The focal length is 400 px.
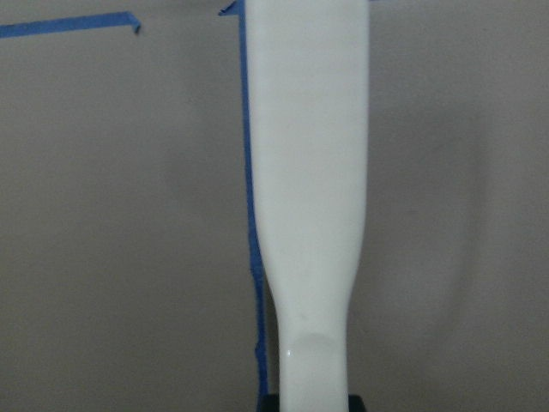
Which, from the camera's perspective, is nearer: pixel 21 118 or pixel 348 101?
pixel 348 101

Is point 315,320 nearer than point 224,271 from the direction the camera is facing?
Yes

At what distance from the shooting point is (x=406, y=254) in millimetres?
290

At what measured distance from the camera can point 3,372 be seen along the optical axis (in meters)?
0.341

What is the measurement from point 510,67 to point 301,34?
0.213m

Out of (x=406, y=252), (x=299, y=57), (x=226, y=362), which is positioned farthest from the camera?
(x=226, y=362)

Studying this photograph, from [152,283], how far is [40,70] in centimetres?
19.2

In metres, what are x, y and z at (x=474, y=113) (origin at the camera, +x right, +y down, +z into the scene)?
(0.139, -0.064, 0.277)

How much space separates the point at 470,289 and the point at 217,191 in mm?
200

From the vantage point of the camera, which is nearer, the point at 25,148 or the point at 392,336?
the point at 392,336

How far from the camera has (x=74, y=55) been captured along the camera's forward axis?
12.24 inches

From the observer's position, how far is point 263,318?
0.308m

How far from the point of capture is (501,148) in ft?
0.908

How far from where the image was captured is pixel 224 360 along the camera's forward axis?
1.032 ft

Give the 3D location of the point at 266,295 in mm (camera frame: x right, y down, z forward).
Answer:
(-7, 70, 307)

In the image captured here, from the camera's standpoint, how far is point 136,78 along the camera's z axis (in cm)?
30.6

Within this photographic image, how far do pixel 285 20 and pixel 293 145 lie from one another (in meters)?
0.041

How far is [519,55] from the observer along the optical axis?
271 millimetres

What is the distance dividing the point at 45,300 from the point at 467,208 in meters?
0.342

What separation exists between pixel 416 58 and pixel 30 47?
11.73 inches

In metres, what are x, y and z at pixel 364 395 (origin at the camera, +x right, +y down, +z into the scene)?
(0.068, 0.145, 0.302)

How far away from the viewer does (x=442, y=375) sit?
0.966 feet

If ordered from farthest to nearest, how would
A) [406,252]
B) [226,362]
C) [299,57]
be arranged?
1. [226,362]
2. [406,252]
3. [299,57]
